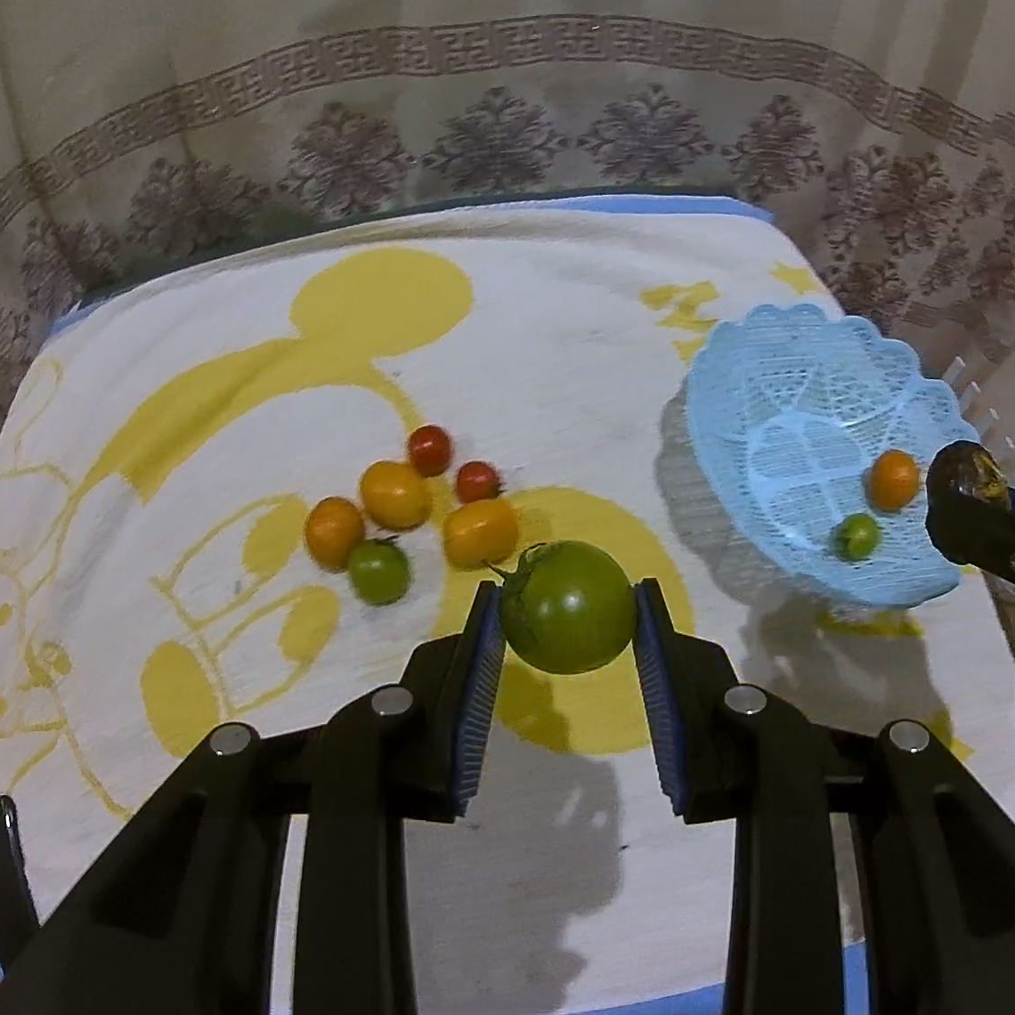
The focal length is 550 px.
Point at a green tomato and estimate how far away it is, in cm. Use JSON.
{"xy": [565, 606], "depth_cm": 11.0}
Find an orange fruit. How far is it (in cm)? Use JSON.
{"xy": [333, 522], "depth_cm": 27.4}
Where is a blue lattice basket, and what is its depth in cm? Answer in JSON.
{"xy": [798, 401], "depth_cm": 36.3}
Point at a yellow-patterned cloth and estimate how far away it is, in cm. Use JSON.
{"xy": [145, 598], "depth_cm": 26.2}
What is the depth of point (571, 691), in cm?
26.4
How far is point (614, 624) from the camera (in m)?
0.11
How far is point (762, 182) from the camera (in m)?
0.57
